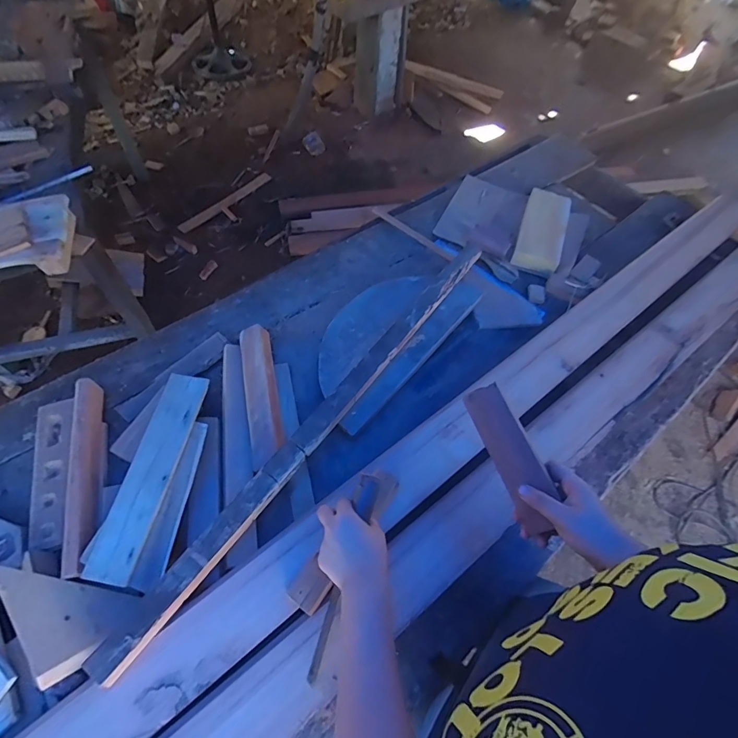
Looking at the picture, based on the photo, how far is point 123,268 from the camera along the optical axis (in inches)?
67.08

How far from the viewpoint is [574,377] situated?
813 mm

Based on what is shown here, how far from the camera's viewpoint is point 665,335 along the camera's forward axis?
897 millimetres

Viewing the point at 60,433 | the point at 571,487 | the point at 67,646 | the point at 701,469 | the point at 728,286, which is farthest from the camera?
the point at 701,469

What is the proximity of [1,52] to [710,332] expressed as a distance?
90.91 inches

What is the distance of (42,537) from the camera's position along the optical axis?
0.63 metres

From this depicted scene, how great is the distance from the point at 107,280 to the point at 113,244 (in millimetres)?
761

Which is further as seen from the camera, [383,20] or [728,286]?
[383,20]

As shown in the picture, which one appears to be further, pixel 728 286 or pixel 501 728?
pixel 728 286

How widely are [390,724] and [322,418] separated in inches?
16.27

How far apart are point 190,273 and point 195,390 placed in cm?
134.4

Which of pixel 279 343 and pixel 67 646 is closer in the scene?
pixel 67 646

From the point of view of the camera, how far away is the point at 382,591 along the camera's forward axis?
0.49 meters

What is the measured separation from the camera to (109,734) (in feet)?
1.60

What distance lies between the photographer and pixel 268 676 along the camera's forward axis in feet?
1.70

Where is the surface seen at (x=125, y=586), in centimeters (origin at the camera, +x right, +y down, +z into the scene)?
(-33.7, 30.1, 57.1)

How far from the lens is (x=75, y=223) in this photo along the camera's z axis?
0.99 metres

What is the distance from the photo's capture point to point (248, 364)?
79.2cm

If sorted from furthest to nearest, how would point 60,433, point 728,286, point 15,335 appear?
point 15,335 > point 728,286 > point 60,433

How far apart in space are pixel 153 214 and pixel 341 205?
3.124ft

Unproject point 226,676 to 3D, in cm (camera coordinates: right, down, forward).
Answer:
(-18.0, 39.0, 52.4)

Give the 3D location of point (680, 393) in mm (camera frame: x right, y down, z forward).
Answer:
(670, 53, 889)

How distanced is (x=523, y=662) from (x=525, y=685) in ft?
0.07
